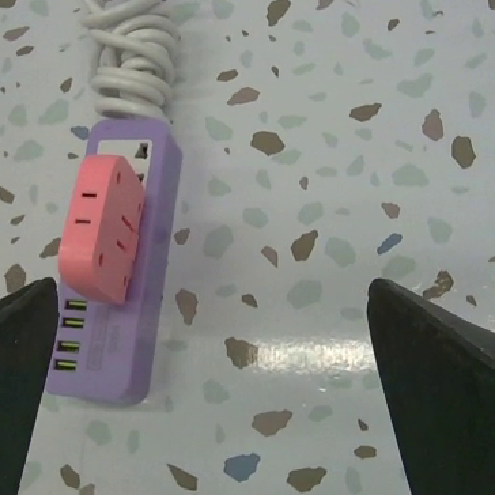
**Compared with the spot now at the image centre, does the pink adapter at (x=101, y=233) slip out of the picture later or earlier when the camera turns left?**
later

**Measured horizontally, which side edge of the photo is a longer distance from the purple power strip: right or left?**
right

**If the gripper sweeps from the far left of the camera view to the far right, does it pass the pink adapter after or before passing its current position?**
before

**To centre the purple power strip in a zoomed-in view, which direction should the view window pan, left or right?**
left

